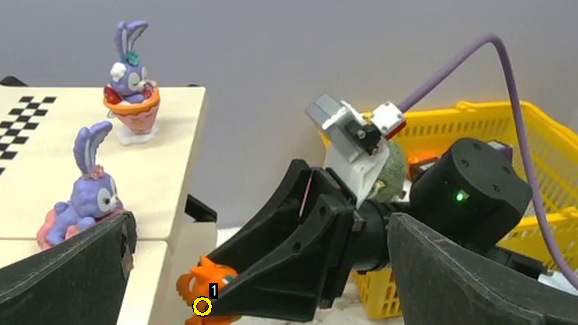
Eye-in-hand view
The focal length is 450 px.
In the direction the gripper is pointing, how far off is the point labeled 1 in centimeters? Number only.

5.4

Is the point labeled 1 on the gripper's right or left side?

left

